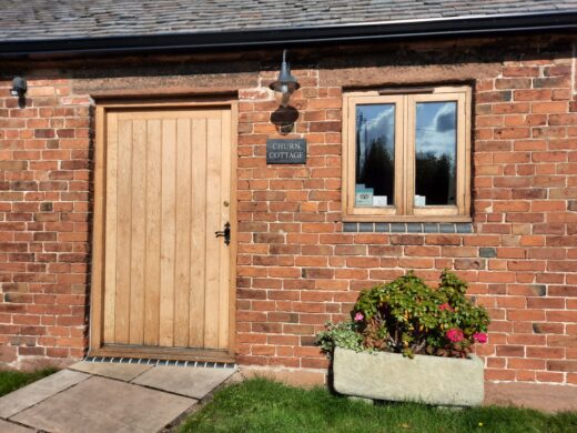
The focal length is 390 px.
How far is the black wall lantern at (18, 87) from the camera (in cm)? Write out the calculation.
Endpoints: (18, 76), (18, 96)
Physical size ≈ 19.4 cm
Size in the image = 96 − 76 = 20 px
Depth = focal length × physical size ÷ size in the image = 390 × 19.4 ÷ 20 = 378.3 cm
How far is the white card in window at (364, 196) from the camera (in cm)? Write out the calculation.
Endpoints: (355, 196), (373, 196)
Physical size ≈ 16.5 cm
Size in the image = 373 − 355 = 18 px
Depth = focal length × physical size ÷ size in the image = 390 × 16.5 ÷ 18 = 357.5 cm
